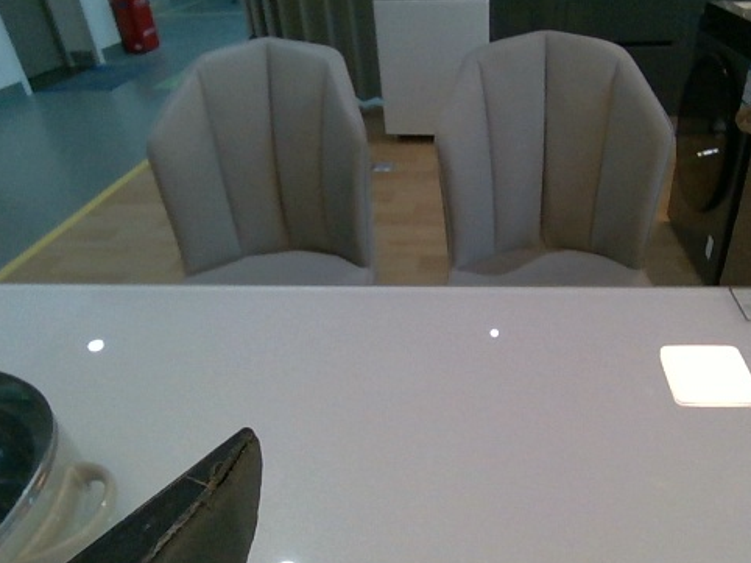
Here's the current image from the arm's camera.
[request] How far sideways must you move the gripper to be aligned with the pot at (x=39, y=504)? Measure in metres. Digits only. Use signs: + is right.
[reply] -0.263
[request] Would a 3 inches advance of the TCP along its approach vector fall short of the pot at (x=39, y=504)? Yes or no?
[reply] Yes
